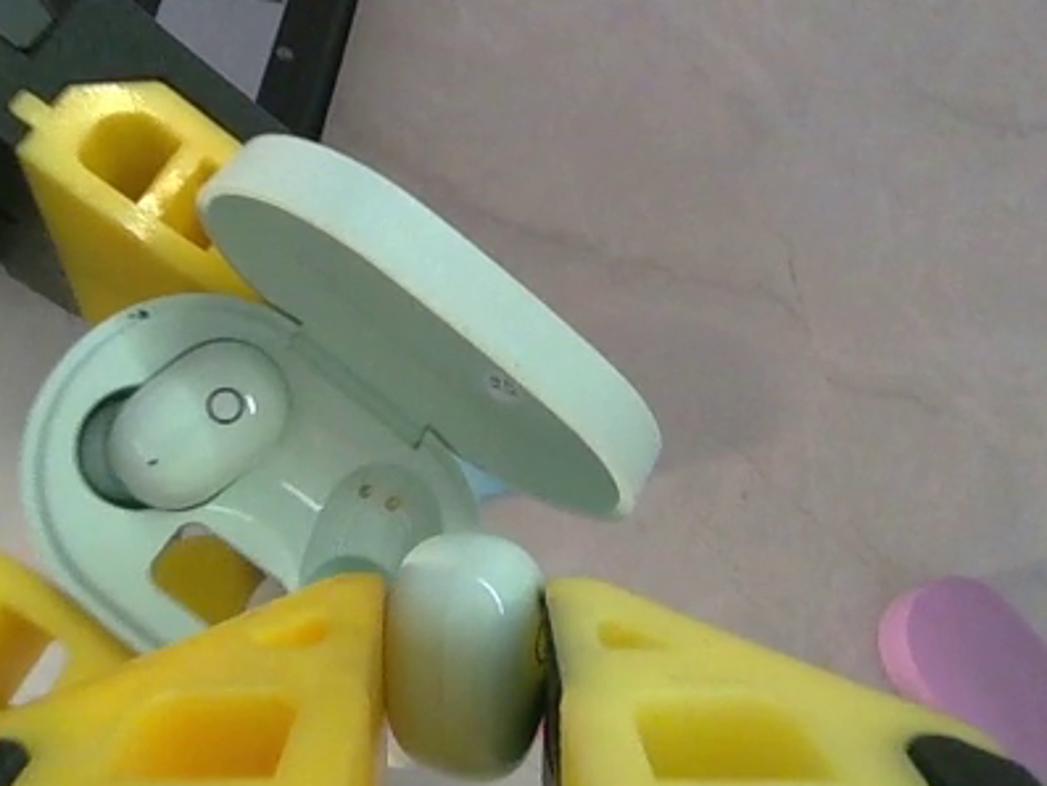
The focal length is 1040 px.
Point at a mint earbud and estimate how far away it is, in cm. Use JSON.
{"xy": [462, 642], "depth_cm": 8.4}
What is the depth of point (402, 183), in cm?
38.2
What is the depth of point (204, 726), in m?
0.071
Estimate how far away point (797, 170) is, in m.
0.402
